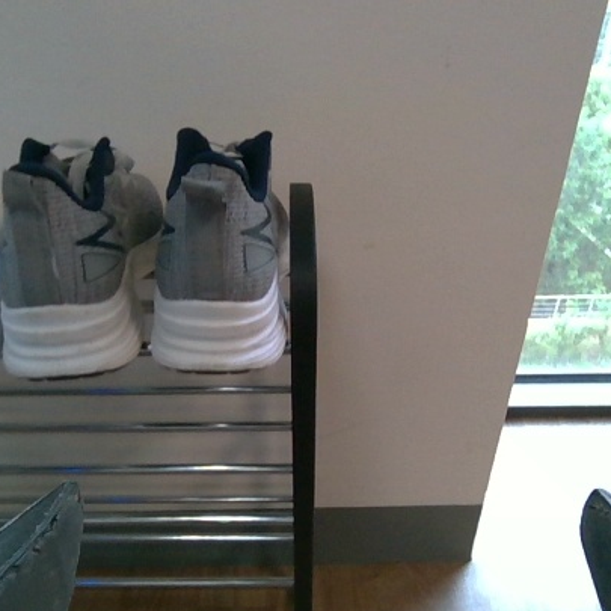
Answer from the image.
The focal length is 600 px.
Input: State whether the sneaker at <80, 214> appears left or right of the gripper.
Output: left
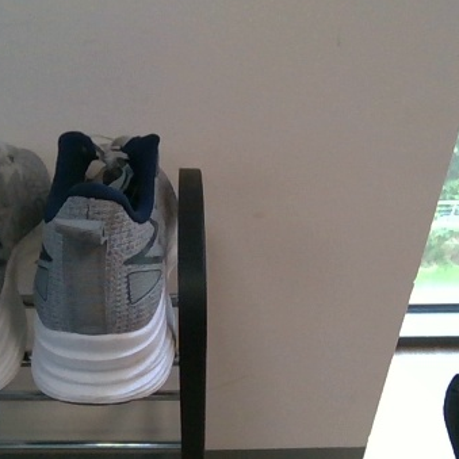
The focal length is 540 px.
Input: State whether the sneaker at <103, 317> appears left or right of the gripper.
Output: left
